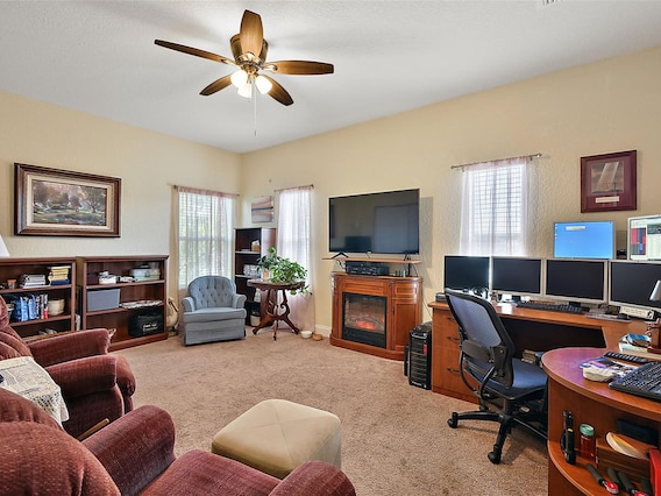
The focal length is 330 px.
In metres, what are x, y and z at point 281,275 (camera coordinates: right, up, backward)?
(-0.69, -0.38, -4.56)

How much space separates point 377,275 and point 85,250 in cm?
355

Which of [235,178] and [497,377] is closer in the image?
[497,377]

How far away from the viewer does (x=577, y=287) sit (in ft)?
8.26

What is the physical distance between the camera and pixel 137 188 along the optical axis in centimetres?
444

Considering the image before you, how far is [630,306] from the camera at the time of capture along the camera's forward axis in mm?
2253

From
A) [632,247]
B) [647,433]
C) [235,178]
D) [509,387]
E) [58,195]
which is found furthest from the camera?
[235,178]

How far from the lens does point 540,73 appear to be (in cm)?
303

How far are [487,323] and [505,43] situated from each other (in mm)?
2162

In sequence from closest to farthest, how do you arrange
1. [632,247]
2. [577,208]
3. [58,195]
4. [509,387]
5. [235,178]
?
1. [509,387]
2. [632,247]
3. [577,208]
4. [58,195]
5. [235,178]

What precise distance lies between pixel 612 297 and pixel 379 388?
1893 mm

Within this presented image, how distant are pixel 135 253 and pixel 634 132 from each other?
548 centimetres

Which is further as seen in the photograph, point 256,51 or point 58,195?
point 58,195

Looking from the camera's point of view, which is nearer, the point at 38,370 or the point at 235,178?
the point at 38,370

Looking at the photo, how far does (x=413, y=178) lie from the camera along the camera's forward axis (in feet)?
12.7

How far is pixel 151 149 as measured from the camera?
457cm

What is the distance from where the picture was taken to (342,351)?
3983mm

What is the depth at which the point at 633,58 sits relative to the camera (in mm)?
2669

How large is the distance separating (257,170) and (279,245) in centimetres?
139

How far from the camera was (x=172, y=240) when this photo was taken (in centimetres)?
483

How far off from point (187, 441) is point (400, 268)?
2.72 metres

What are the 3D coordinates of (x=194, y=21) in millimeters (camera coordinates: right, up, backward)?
(-959, 1600, -2316)

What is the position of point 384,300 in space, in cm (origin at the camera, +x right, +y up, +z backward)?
(62, -61, -378)
